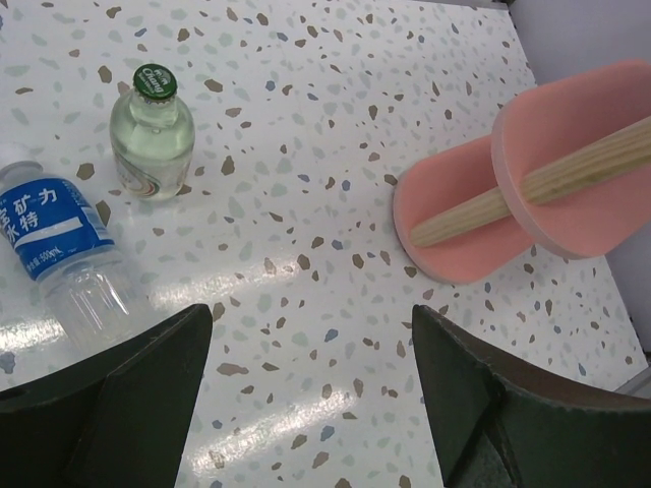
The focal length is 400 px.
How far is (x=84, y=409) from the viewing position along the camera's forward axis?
71 millimetres

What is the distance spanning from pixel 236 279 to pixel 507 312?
0.389 metres

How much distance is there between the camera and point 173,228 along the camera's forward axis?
40.7cm

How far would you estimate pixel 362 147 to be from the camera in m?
0.534

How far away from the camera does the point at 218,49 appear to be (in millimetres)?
479

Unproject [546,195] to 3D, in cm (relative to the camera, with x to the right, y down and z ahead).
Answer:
(18.2, -4.4, 33.4)

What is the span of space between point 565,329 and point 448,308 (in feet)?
0.756

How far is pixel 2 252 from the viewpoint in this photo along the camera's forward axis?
0.342 meters

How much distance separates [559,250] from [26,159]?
0.473 meters

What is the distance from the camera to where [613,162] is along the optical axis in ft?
0.925

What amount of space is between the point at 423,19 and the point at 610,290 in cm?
56.5

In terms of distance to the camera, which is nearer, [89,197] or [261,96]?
[89,197]

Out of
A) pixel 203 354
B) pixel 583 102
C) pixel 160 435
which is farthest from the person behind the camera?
pixel 583 102

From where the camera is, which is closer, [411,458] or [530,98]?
[530,98]

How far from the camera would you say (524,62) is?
74.6cm

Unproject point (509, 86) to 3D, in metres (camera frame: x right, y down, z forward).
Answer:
(0.318, -0.288, 0.706)

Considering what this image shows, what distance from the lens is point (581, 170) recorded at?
30.1 cm

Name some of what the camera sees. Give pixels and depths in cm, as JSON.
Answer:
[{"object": "wooden post", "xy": [539, 188], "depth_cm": 33.5}, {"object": "table", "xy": [309, 387], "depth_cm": 42.6}, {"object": "blue-label bottle", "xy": [65, 253], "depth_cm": 30.8}]
